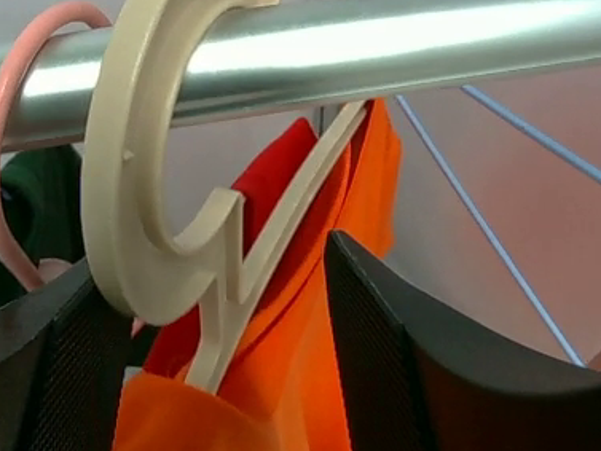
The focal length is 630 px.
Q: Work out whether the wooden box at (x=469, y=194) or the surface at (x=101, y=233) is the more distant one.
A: This photo doesn't show any wooden box.
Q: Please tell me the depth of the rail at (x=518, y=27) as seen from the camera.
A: It's roughly 11.6 cm from the lens.
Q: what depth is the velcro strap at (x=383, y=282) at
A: I can't tell, because I don't see any velcro strap.
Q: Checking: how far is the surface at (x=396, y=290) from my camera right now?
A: It's roughly 11.0 cm from the lens.
